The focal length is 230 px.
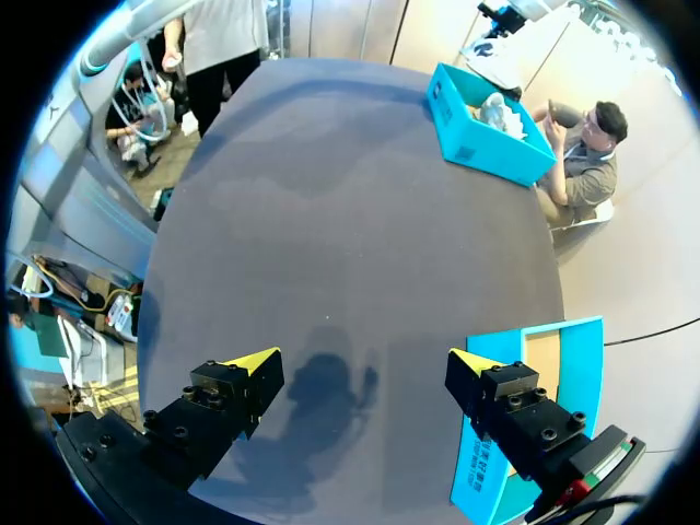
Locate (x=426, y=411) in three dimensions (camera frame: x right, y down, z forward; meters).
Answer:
(0.101, 0.240, 0.325)

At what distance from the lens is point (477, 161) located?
1.573 ft

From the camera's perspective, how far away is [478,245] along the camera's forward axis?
43.6 centimetres

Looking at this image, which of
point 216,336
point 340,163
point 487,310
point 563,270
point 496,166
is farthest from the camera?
point 563,270

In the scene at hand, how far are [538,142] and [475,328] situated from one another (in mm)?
558

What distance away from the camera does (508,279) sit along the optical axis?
42.4cm

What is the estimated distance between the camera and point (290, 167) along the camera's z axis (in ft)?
1.41

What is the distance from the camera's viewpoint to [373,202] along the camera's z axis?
0.43 metres

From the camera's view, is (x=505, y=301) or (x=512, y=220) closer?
(x=505, y=301)

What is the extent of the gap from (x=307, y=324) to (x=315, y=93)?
0.64 m

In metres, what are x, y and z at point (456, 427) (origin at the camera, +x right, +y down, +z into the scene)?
(0.163, 0.285, 0.320)

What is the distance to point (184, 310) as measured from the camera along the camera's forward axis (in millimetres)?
313

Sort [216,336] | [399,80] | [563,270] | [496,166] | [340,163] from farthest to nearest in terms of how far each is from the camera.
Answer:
[563,270]
[399,80]
[496,166]
[340,163]
[216,336]

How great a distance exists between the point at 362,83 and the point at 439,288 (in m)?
0.68

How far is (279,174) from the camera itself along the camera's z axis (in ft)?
1.38

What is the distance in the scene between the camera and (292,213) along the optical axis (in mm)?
398

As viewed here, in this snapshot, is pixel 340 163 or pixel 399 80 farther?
pixel 399 80

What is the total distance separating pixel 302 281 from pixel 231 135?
1.457ft

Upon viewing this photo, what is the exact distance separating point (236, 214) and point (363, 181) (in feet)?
0.85

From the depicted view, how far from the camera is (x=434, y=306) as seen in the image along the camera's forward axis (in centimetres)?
38.3

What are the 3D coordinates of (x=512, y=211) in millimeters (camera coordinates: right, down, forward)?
(372, -146, 487)

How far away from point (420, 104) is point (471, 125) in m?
0.29

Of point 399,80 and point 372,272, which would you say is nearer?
point 372,272
